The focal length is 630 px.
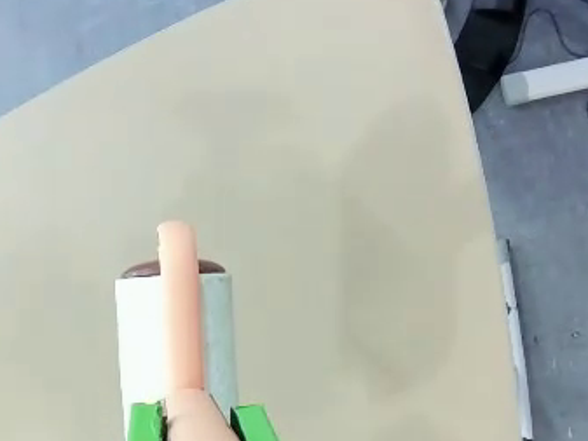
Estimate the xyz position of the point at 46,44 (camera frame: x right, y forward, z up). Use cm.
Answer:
(-78.0, 187.4, 58.6)

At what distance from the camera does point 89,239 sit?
450 millimetres

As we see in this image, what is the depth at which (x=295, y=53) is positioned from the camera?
15.59 inches

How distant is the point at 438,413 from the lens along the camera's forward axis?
0.317 metres

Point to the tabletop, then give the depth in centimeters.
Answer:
[349,211], 36.1 centimeters

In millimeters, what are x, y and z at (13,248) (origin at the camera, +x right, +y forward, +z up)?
(-234, 491, -20)

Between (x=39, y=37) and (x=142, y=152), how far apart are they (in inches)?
67.68

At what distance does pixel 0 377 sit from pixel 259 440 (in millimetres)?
423

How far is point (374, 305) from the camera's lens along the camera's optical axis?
344 mm

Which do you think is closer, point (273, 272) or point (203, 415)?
point (203, 415)

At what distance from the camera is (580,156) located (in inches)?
44.12

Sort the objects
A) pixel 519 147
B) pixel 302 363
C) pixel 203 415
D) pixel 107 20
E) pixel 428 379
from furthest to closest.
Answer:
pixel 107 20 > pixel 519 147 > pixel 302 363 > pixel 428 379 > pixel 203 415

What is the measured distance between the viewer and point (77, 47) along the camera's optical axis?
179.7cm

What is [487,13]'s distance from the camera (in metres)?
1.225

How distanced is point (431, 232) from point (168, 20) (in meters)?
1.483

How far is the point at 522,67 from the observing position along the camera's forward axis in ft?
3.945

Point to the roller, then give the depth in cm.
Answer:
(173, 325), 17.4 cm

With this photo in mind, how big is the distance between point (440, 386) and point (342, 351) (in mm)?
59

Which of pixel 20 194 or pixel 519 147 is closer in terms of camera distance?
pixel 20 194
